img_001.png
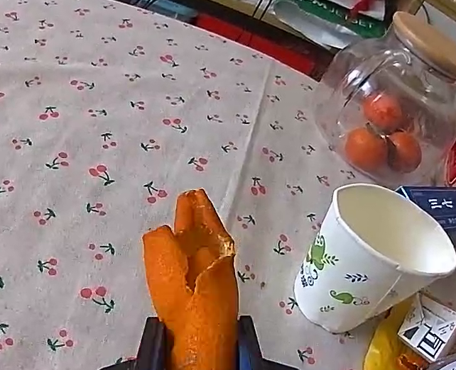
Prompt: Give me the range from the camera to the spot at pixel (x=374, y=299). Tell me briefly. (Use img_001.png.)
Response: Depth: 8.9 in.

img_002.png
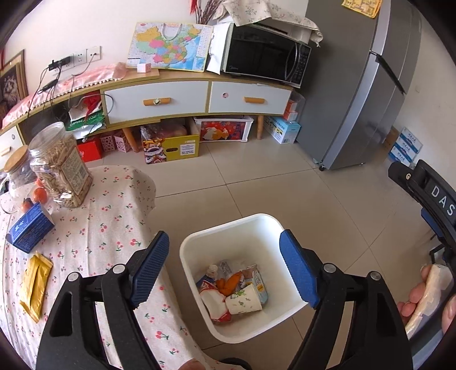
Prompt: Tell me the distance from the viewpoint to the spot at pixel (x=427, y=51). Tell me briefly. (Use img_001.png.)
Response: 12.3 in, roughly.

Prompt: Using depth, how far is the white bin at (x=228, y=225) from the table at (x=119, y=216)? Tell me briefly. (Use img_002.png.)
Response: About 8.5 in.

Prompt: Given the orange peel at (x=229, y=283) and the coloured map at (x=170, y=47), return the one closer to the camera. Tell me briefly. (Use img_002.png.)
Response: Looks like the orange peel.

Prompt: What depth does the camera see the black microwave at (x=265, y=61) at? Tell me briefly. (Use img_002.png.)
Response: I'd say 25.3 in.

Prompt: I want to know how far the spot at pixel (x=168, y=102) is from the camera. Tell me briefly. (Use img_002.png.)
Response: It's roughly 27.0 in from the lens.

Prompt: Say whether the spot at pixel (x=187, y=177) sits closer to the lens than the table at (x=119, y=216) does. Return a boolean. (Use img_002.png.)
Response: false

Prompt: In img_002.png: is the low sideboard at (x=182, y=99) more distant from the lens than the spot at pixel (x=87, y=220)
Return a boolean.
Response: true

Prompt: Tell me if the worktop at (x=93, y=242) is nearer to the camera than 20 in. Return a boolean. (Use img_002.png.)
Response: true

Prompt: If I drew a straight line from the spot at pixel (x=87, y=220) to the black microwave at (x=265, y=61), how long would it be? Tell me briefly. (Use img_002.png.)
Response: 34.5 in

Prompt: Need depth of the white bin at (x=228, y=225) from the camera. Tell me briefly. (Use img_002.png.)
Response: About 14.0 in from the camera.

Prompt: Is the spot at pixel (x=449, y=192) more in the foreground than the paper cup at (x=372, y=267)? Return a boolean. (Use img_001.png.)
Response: false

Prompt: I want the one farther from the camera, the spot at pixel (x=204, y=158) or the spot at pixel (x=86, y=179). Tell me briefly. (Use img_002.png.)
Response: The spot at pixel (x=204, y=158), by depth.

